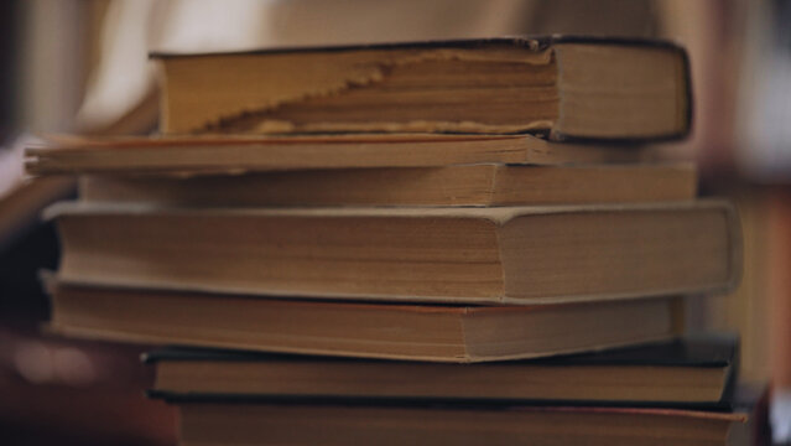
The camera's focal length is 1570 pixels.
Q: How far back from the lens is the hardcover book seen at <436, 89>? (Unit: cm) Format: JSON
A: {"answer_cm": 54.9}
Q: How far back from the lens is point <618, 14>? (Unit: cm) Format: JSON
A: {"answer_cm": 64.9}
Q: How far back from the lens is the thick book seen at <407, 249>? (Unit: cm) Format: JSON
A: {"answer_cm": 52.1}
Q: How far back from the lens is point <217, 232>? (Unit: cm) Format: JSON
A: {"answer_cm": 55.6}
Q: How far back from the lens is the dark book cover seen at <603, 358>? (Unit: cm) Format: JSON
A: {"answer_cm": 53.6}
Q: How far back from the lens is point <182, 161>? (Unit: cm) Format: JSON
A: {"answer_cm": 54.4}
